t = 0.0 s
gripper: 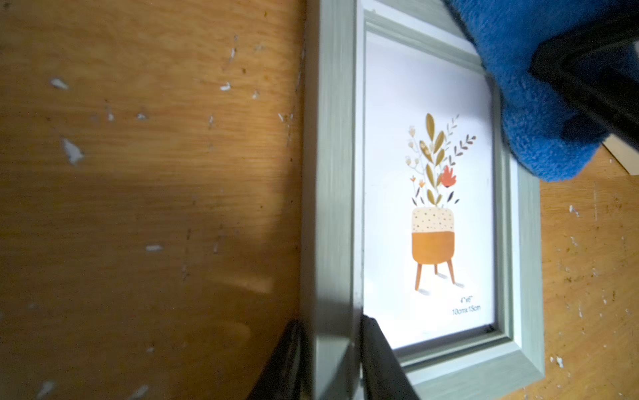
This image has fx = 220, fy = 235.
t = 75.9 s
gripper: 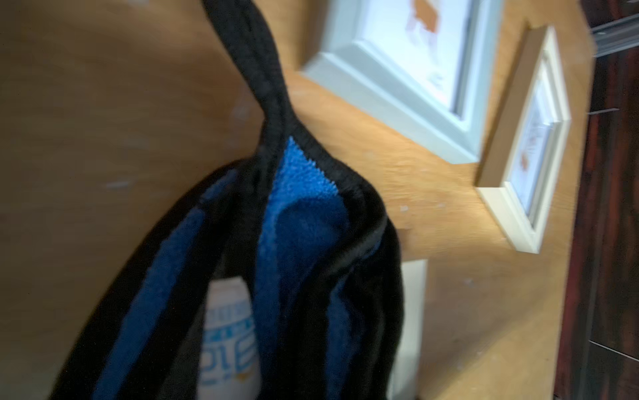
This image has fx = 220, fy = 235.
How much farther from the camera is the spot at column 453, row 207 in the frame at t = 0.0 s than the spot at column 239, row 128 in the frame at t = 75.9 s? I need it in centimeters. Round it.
3 cm
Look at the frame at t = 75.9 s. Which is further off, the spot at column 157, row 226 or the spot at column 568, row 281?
the spot at column 568, row 281
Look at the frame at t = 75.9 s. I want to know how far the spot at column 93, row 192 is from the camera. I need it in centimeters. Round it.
7 cm
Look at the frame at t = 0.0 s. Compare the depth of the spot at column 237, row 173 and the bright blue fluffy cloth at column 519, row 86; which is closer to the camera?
the spot at column 237, row 173
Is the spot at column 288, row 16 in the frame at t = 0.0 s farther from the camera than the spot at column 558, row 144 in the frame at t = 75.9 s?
nope
